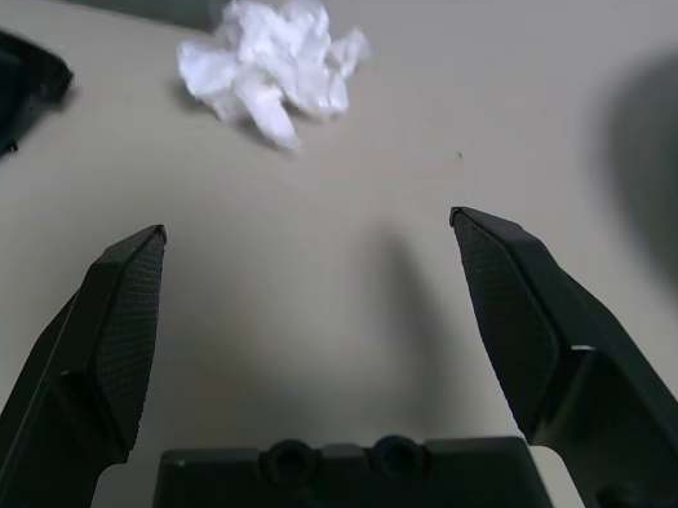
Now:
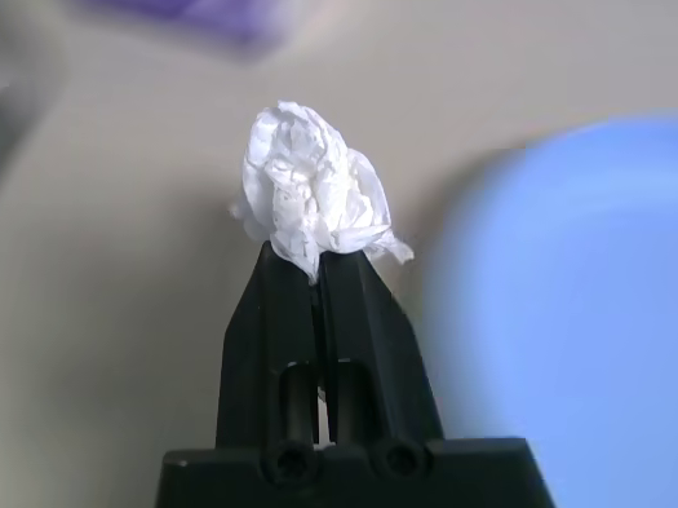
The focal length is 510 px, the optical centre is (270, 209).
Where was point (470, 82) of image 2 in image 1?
[645, 6]
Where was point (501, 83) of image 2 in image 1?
[677, 10]
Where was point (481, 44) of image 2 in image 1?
out of view
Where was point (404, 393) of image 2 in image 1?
on the gripper
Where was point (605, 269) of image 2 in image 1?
out of view
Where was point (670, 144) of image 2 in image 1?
out of view
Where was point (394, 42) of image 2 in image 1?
out of view
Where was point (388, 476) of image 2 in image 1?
on the gripper
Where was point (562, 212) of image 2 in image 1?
out of view
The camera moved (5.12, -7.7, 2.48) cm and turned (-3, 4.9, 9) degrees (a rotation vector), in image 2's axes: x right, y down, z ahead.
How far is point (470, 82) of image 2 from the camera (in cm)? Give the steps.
Same point in image 1: (645, 6)
Lens distortion: small
Without the rotation = (645, 6) rotated by (3, -4.9, -9) degrees = (553, -65)
Parallax in y = -65 − 82 = -147 px
Pixels from centre = -65 − 209 = -274 px
Depth = (focal length × move down − pixels from centre × move ahead) / parallax = (510 × (-7.7) − (-274) × 2.48) / (-147) = (-3927 − (-679.52)) / (-147) = -3247.48 / (-147) = 22.1 cm
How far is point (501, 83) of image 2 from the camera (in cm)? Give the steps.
Same point in image 1: (677, 10)
Lens distortion: small
Without the rotation = (677, 10) rotated by (3, -4.9, -9) degrees = (583, -65)
Parallax in y = -65 − 83 = -148 px
Pixels from centre = -65 − 209 = -274 px
Depth = (focal length × move down − pixels from centre × move ahead) / parallax = (510 × (-7.7) − (-274) × 2.48) / (-148) = (-3927 − (-679.52)) / (-148) = -3247.48 / (-148) = 21.9 cm
